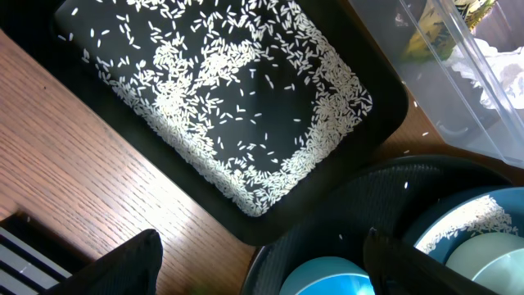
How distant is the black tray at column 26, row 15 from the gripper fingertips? Around 24.1 cm.
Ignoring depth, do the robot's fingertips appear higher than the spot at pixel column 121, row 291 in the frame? Yes.
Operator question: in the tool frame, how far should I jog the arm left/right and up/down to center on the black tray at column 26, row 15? Left: 17.6 cm; up: 7.4 cm.
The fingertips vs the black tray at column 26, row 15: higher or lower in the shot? Lower.
